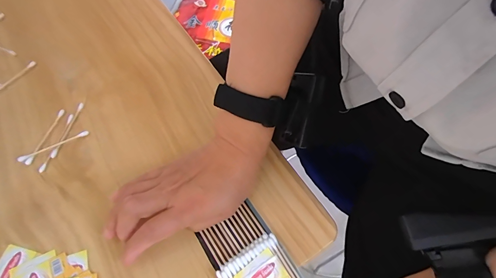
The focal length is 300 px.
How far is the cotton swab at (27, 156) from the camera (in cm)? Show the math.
Endpoints: (18, 161), (89, 133)
Actual size ~ 8.4 cm
Apparent size = sqrt((89 - 18)**2 + (161 - 133)**2) = 76 px
Depth = focal length * actual size / apparent size = 300 * 8.4 / 76 = 33.2 cm
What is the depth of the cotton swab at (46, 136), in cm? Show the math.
Endpoints: (64, 109), (26, 165)
Actual size ~ 7.5 cm
Apparent size = sqrt((64 - 26)**2 + (165 - 109)**2) = 68 px
Depth = focal length * actual size / apparent size = 300 * 7.5 / 68 = 33.1 cm
